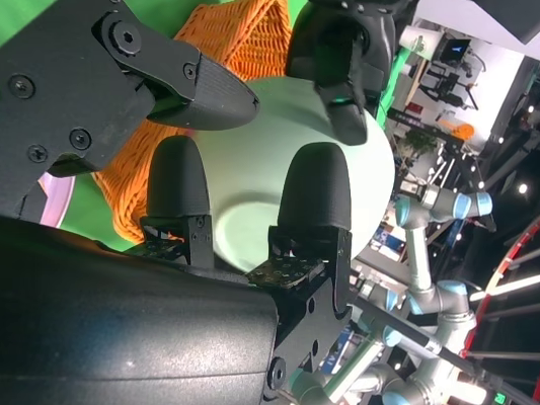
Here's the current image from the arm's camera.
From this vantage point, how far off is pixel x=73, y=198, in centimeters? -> 38.3 centimeters
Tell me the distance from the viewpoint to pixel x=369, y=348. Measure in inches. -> 53.8 inches
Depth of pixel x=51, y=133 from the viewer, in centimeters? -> 6.3 centimeters
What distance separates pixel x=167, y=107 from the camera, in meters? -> 0.093 meters
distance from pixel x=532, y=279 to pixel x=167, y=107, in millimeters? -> 5054 millimeters
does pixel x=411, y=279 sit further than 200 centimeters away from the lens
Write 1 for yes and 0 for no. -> 0
